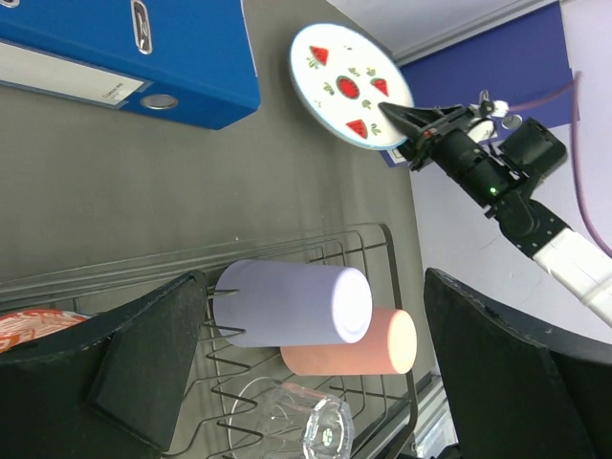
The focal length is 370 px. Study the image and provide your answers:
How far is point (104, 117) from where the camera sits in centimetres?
31.4

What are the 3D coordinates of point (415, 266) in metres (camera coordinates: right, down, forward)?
(0.221, 0.077, 0.790)

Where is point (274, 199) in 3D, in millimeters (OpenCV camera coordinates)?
(-45, -39, 470)

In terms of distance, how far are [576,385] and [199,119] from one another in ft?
1.198

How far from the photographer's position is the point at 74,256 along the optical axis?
282mm

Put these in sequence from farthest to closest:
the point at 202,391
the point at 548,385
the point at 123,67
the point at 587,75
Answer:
the point at 587,75 → the point at 202,391 → the point at 123,67 → the point at 548,385

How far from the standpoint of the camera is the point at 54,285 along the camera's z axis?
27.0 centimetres

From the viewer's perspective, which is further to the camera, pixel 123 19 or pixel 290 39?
pixel 290 39

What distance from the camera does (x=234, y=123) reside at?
1.418 ft

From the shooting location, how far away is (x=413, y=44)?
2.678 ft

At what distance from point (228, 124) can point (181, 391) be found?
1.054 feet

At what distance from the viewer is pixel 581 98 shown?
0.661 m

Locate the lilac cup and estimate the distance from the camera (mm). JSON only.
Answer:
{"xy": [296, 303], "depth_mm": 297}

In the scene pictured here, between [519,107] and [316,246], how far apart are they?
396 millimetres

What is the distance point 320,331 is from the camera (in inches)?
11.38

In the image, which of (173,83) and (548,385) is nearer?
(548,385)

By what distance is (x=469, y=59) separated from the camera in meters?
0.714

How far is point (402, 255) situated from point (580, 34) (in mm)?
506
